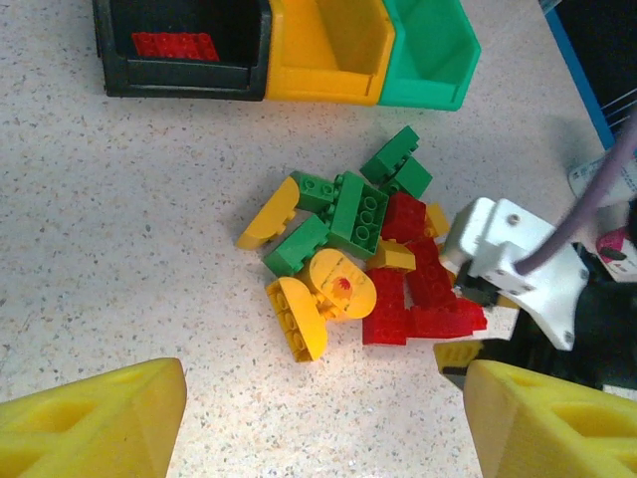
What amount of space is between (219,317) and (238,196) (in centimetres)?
10.0

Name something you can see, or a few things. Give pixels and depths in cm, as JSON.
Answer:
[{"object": "black bin", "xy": [185, 80], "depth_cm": 29.3}]

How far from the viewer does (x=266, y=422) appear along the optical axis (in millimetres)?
274

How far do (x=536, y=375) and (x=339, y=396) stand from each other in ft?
0.808

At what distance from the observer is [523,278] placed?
173 mm

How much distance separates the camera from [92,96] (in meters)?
0.294

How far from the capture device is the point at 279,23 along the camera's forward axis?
0.299 m

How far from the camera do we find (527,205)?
49.2cm

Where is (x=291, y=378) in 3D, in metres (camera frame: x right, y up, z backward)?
(-0.021, -0.106, -0.292)

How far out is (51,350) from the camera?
23.4 centimetres

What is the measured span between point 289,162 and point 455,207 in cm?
19.9

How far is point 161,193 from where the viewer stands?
0.966 feet

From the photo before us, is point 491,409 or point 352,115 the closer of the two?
point 491,409

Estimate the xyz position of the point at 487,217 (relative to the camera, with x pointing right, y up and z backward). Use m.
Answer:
(0.089, 0.011, -0.204)

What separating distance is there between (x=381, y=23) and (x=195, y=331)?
1.025ft

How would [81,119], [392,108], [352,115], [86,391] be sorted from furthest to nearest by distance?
[392,108] > [352,115] > [81,119] > [86,391]

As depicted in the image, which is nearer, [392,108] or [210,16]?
[210,16]

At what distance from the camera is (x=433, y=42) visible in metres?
0.455
